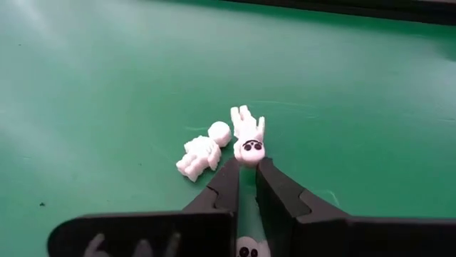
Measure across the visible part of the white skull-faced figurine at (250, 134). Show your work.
True size ~ 1.4 cm
Endpoints: (235, 136), (263, 134)
Size in pixels = sqrt((263 - 235)**2 + (136 - 134)**2) = 28 px
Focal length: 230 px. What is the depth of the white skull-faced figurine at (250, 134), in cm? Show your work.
Depth = focal length * true size / size in pixels = 230 * 1.4 / 28 = 11.5 cm
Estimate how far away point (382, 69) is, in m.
0.147
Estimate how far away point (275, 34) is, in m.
0.191
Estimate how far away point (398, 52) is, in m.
0.157
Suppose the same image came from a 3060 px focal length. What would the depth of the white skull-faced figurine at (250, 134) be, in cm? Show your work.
Depth = focal length * true size / size in pixels = 3060 * 1.4 / 28 = 153.0 cm
